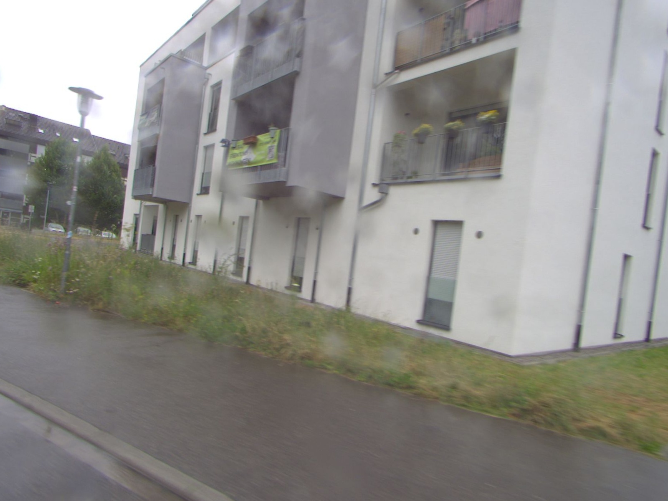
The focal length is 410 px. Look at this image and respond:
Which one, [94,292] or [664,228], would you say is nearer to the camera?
[94,292]

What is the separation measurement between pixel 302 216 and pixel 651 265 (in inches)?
463

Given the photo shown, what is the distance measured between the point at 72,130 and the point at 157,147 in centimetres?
5099

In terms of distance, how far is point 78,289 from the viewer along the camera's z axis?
8.20 metres

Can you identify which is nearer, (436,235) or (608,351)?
(436,235)

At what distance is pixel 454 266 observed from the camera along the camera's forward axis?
951cm

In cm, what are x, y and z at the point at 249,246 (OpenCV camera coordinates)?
(-334, -13, 1612)

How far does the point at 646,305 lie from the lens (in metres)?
14.4

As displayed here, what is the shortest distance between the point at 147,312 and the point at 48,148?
57.0m

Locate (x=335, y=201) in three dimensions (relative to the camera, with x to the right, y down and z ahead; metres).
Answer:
(0.02, -1.42, 12.55)

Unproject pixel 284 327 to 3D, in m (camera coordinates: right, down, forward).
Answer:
(-0.84, 1.24, 6.84)

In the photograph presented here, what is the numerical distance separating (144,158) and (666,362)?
23497mm

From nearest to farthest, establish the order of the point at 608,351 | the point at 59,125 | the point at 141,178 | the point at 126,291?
the point at 126,291 < the point at 608,351 < the point at 141,178 < the point at 59,125

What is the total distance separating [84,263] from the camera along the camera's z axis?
8.64 meters

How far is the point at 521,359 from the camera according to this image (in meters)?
8.24

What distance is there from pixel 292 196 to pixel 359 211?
348 centimetres

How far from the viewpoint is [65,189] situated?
165ft

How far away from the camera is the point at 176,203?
22565 millimetres

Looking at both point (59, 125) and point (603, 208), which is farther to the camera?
point (59, 125)

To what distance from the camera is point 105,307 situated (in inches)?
311

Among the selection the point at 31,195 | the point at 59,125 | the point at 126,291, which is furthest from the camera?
the point at 59,125

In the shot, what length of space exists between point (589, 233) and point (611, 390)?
15.8 feet

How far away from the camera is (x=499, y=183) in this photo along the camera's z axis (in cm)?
876
